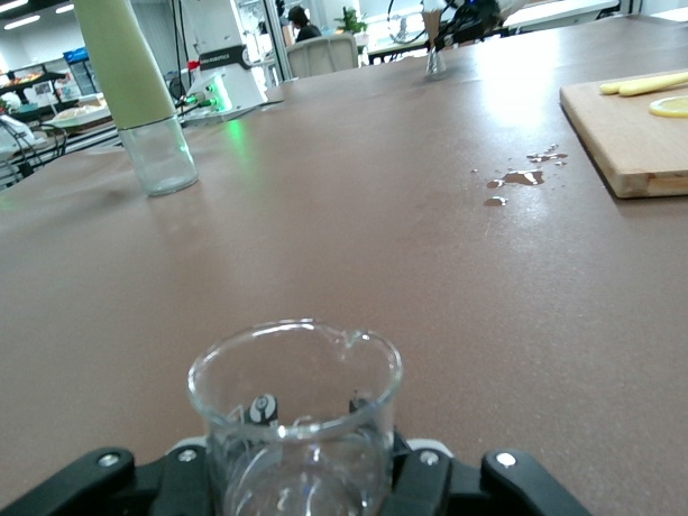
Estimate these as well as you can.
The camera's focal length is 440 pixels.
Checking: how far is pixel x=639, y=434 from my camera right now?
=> 13.7 cm.
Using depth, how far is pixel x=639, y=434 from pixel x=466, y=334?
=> 7.4 cm.
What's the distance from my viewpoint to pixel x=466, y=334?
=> 19.6 cm.
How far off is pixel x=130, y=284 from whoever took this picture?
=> 32.2 cm.
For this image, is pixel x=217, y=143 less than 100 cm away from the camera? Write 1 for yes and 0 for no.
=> 1
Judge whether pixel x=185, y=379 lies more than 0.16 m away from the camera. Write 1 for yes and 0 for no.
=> 1
